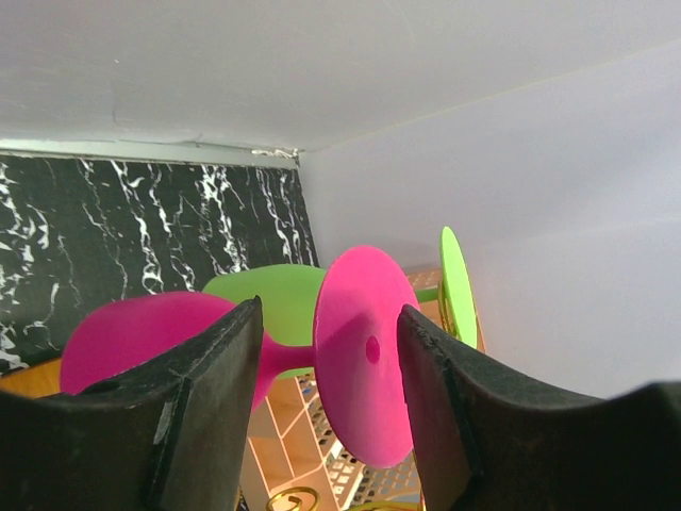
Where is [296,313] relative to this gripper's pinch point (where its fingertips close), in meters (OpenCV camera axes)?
(-0.021, 0.015, 0.109)

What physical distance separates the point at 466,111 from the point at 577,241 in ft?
0.914

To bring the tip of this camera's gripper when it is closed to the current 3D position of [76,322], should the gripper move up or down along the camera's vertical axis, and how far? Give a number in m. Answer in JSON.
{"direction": "down", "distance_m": 0.039}

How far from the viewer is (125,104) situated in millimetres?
392

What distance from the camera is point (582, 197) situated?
64.0cm

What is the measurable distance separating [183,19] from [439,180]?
0.534m

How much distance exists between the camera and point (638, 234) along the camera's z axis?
610 millimetres

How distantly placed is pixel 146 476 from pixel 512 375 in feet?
0.219

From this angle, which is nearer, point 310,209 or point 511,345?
point 511,345

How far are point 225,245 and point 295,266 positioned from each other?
31.9cm

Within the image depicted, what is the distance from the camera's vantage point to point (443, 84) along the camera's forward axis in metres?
0.601

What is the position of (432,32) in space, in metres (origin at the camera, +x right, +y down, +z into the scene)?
(0.103, -0.234, 0.429)

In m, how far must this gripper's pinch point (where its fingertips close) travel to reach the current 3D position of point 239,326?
0.042

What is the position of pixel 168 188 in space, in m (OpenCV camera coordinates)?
(-0.200, -0.085, 0.506)

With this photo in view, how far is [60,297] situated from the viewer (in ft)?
1.210

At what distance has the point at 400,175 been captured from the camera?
77.0 centimetres

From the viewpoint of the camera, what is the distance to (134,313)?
0.660 ft

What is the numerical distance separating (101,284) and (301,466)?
0.331 meters

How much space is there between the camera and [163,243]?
1.583 feet

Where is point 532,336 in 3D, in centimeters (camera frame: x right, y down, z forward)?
(33.5, 13.1, 69.4)

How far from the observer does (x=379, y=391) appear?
0.138 meters

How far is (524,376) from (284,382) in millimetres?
474

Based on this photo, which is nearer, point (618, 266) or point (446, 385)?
point (446, 385)

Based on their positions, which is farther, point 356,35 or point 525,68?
point 525,68

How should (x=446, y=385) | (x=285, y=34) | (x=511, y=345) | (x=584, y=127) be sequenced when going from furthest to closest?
(x=511, y=345)
(x=584, y=127)
(x=285, y=34)
(x=446, y=385)

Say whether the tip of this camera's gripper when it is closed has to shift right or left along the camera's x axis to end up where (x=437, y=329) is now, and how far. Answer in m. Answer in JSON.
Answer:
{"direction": "right", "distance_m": 0.030}

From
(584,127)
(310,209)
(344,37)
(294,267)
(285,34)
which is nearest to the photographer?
(294,267)
